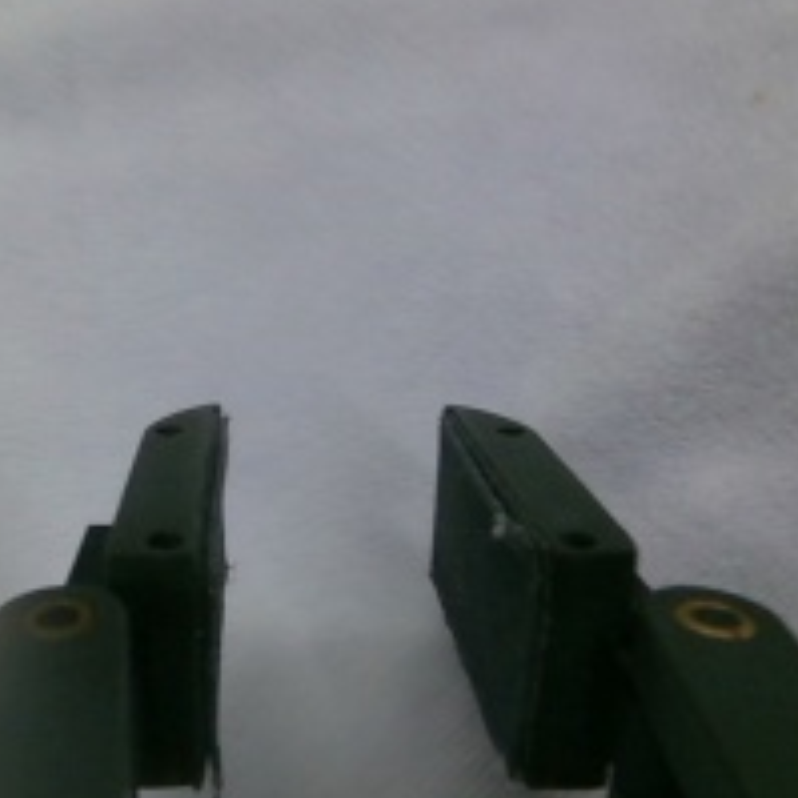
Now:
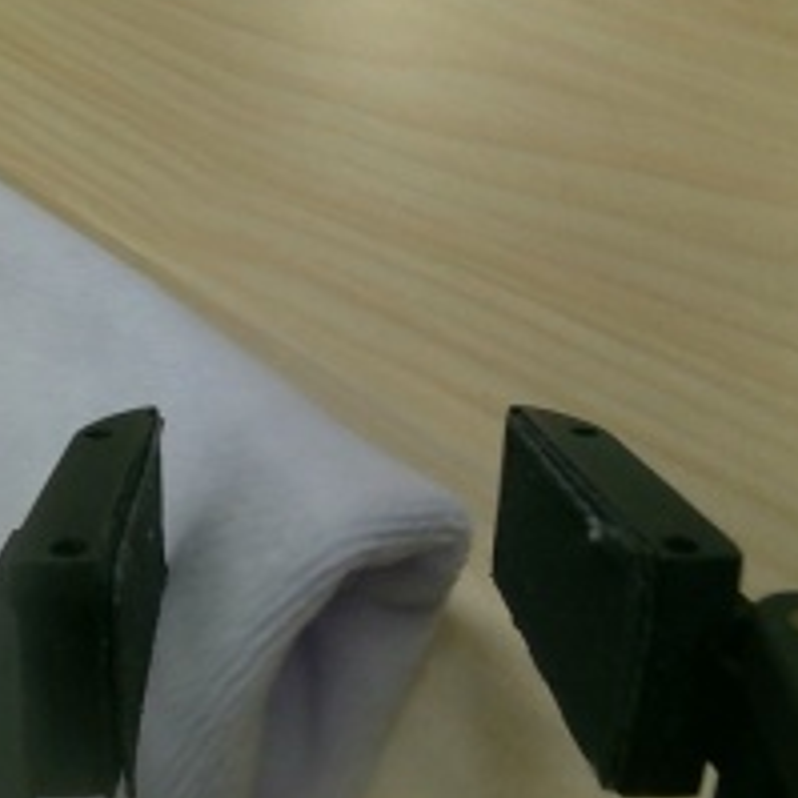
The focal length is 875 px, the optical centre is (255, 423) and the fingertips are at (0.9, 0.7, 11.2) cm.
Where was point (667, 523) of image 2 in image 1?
out of view
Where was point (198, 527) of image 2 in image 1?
[735, 342]
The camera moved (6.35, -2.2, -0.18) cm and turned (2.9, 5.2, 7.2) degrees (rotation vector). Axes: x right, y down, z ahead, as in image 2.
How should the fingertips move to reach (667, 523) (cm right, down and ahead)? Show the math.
In image 1: out of view, so can't triangulate
Depth ≈ 7.5 cm
Right of the camera = (x - centre x) × depth / focal length = (667 - 255) × 7.5 / 875 = 3.5 cm
Down from the camera = (y - centre y) × depth / focal length = (523 - 423) × 7.5 / 875 = 0.9 cm
From the fingertips = (right, down, depth) - fingertips = (3.5, 0.9, 7.5) - (0.9, 0.7, 11.2) = (2.6, 0.2, -3.7) cm
Would closing now pinch that exact spot? maybe
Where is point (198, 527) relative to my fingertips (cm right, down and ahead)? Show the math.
In image 1: (735, 342)
Lens distortion: small
Without the rotation = (735, 342) rotated by (-2.9, -5.2, -7.2) degrees = (624, 337)
Shift in x = 624 - 198 = 426 px
Pixels from centre = 624 - 255 = 369 px
Depth = (focal length × move right - pixels from centre × move ahead) / shift = (875 × 6.35 - 369 × (-0.18)) / 426 = (5556.25 - (-66.42)) / 426 = 5622.67 / 426 = 13.2 cm
Right of the camera = (x - centre x) × depth / focal length = (198 - 255) × 13.2 / 875 = -0.9 cm
Down from the camera = (y - centre y) × depth / focal length = (527 - 423) × 13.2 / 875 = 1.6 cm
From the fingertips = (right, down, depth) - fingertips = (-0.9, 1.6, 13.2) - (0.9, 0.7, 11.2) = (-1.8, 0.9, 2.0) cm
Would closing now pinch that exact spot? no
